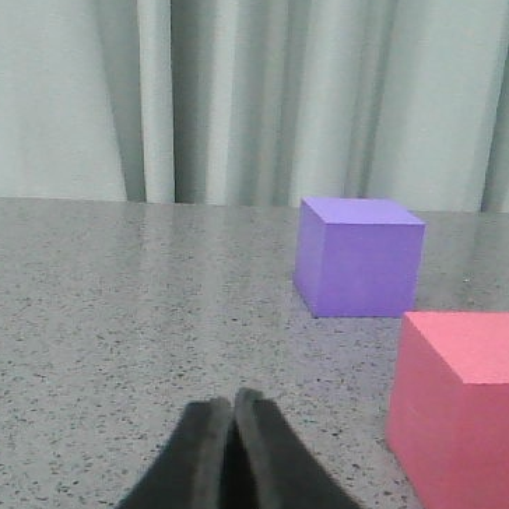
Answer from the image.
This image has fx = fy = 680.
- Between the pink-red cube at x=508, y=416 and the purple cube at x=357, y=256, which has the smaller pixel column number, counting from the image's left edge: the purple cube at x=357, y=256 or the pink-red cube at x=508, y=416?
A: the pink-red cube B: the purple cube
- B
- Someone behind the camera has a finger on the pink-red cube at x=508, y=416. Should I tell them to slide it right or left to reach the purple cube at x=357, y=256?
A: right B: left
- B
- If a horizontal line sweeps up the photo from its bottom edge, which would it touch first, the pink-red cube at x=508, y=416 or the purple cube at x=357, y=256?
A: the pink-red cube B: the purple cube
- A
